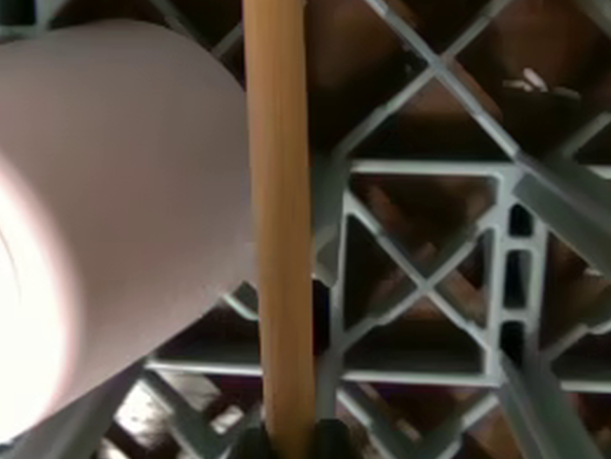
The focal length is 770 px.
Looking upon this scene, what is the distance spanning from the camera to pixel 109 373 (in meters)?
0.130

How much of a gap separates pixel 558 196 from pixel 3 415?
0.365 feet

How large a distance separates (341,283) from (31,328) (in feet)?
0.336

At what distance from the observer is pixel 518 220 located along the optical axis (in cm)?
19.3

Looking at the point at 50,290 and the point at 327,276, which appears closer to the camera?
the point at 50,290

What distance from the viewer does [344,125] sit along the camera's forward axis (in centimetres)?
19.5

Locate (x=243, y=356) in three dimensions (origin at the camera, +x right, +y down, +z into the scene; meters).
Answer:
(-0.017, 0.034, 0.205)

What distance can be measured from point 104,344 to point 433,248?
4.02 inches

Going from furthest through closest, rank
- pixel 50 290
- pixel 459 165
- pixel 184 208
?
pixel 459 165 > pixel 184 208 > pixel 50 290

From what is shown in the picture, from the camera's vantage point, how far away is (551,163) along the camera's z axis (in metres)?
0.178

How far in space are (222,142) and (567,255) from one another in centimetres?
9.7

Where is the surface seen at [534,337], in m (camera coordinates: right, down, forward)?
(0.057, 0.027, 0.196)

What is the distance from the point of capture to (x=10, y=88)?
0.382ft

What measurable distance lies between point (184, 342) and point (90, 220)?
10.2cm

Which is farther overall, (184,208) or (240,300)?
(240,300)

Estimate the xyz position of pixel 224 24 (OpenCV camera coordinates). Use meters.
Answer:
(-0.020, -0.051, 0.189)

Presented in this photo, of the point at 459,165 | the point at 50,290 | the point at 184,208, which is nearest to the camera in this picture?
the point at 50,290

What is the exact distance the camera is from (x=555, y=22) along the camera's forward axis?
7.46 inches

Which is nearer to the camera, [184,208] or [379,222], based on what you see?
[184,208]

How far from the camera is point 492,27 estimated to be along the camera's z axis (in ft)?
0.624

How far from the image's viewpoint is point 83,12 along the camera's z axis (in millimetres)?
186

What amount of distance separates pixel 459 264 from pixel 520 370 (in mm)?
30

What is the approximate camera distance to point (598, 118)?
0.184m
